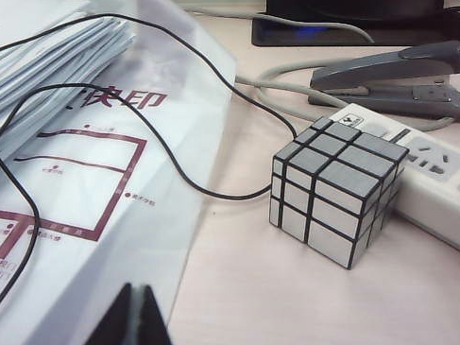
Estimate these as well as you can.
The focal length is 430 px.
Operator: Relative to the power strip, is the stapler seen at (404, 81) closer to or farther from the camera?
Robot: farther
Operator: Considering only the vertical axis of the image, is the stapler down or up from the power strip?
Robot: up
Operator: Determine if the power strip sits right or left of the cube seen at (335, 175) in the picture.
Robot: right
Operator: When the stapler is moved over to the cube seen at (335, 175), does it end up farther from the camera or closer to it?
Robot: closer
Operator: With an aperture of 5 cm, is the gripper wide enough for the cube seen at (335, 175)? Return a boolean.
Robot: False
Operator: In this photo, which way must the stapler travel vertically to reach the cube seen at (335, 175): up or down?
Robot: down
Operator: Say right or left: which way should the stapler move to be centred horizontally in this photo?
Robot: left
